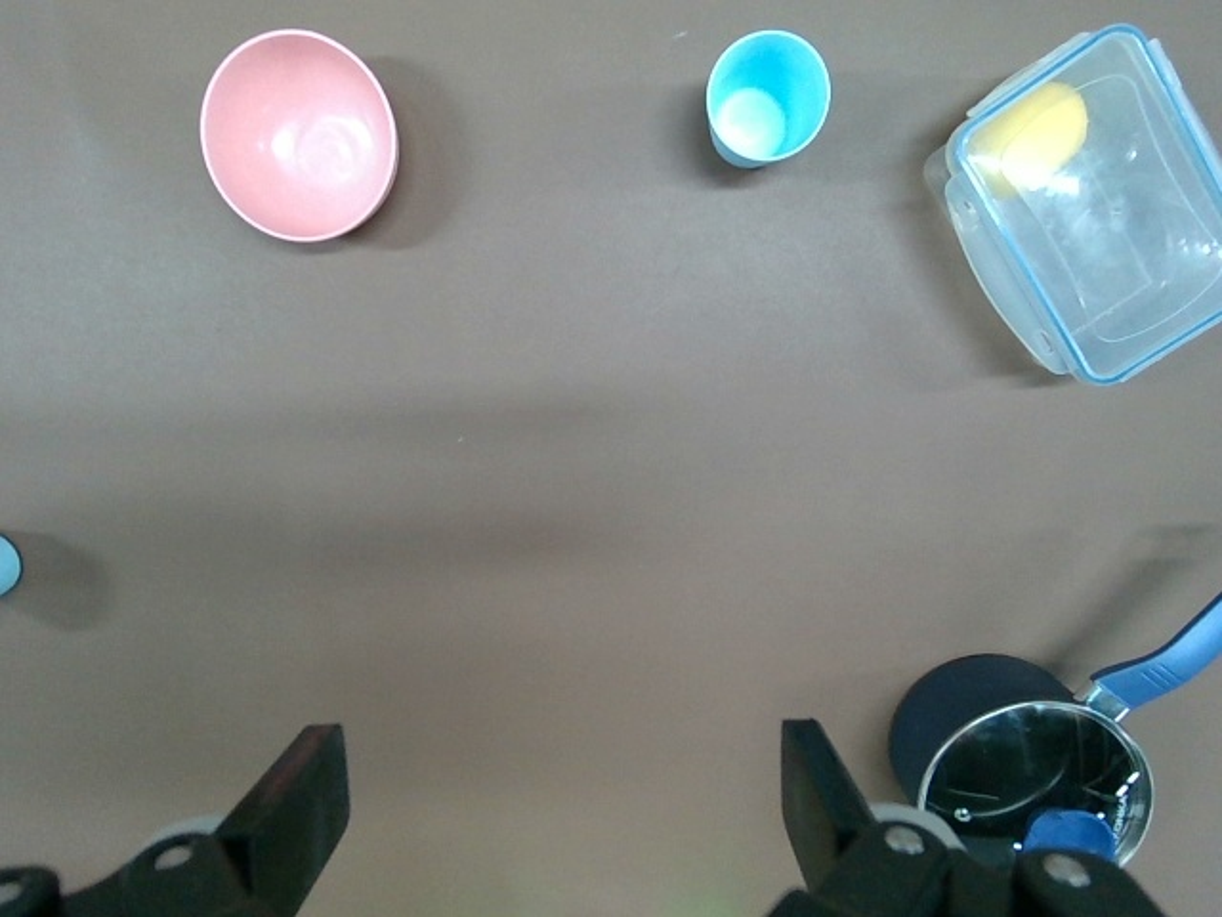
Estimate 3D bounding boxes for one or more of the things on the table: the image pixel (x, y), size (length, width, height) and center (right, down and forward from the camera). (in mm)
1. light blue object: [768, 94]; [79, 74, 62]; [104, -241, 503] mm
2. pink bowl: [298, 136]; [130, 129, 46]; [-217, -227, 530] mm

